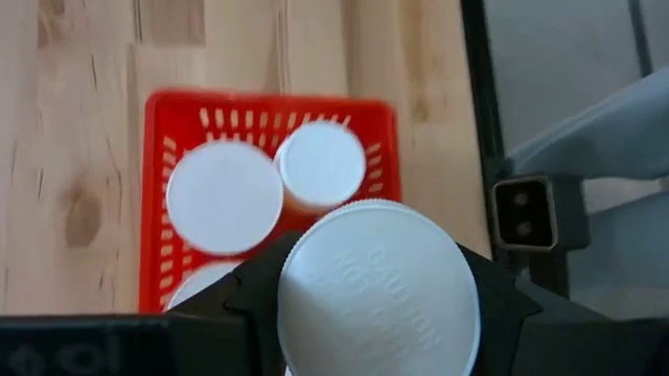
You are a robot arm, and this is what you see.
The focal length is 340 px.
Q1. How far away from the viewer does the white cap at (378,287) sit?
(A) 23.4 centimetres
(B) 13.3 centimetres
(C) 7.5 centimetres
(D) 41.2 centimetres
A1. C

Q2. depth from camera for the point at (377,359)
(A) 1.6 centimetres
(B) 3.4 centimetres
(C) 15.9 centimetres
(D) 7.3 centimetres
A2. D

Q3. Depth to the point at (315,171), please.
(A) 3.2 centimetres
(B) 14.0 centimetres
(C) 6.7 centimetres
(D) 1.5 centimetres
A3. B

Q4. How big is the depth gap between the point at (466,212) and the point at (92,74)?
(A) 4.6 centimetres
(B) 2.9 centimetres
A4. A

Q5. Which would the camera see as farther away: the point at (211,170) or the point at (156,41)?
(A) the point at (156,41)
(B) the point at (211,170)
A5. A

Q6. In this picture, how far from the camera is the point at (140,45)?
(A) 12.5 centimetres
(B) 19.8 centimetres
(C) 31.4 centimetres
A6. B

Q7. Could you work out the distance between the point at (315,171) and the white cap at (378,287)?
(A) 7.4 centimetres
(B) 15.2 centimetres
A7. A

